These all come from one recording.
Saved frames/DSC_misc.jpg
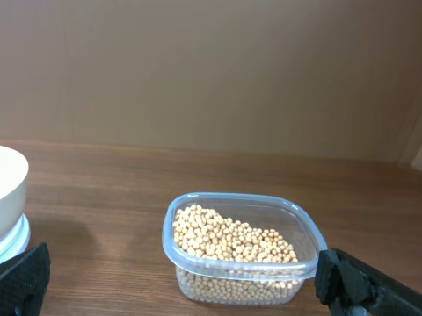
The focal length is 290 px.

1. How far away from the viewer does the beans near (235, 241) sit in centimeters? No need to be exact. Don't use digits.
thirty-one centimetres
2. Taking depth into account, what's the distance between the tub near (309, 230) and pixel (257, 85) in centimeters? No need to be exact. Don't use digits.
thirty-six centimetres
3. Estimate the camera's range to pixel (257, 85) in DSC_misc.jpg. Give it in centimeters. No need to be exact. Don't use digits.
fifty-nine centimetres
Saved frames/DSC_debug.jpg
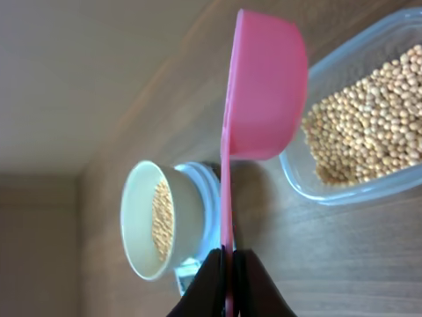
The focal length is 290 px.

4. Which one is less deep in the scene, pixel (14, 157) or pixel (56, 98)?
pixel (56, 98)
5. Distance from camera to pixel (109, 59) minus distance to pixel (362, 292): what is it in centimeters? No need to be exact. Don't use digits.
thirty-three centimetres
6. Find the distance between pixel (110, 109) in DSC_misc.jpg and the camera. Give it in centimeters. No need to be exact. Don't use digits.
fifty-eight centimetres
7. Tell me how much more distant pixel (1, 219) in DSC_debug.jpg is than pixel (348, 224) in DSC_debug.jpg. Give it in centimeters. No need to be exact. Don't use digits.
sixty-nine centimetres
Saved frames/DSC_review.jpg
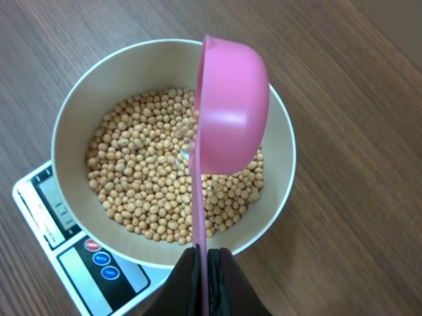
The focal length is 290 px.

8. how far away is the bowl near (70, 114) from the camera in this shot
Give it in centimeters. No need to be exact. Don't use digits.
twenty centimetres
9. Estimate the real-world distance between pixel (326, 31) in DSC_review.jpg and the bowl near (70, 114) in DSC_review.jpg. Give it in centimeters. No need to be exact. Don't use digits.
thirty-four centimetres
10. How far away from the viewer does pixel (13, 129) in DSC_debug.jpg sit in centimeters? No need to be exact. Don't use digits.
seventy-seven centimetres
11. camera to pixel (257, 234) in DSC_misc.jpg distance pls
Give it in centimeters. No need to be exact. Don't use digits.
thirty-five centimetres
